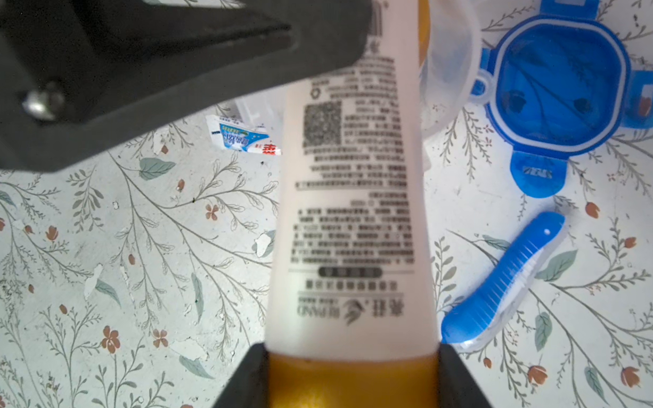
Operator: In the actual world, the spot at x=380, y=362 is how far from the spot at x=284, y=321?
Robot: ~0.9 inches
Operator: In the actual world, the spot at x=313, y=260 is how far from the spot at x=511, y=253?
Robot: ~7.2 inches
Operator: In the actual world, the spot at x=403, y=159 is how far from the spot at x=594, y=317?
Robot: ~8.5 inches
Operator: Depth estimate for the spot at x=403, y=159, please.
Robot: ~3.5 inches
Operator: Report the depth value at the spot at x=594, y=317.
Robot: ~8.8 inches
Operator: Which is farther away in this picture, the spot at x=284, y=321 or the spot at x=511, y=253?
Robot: the spot at x=511, y=253
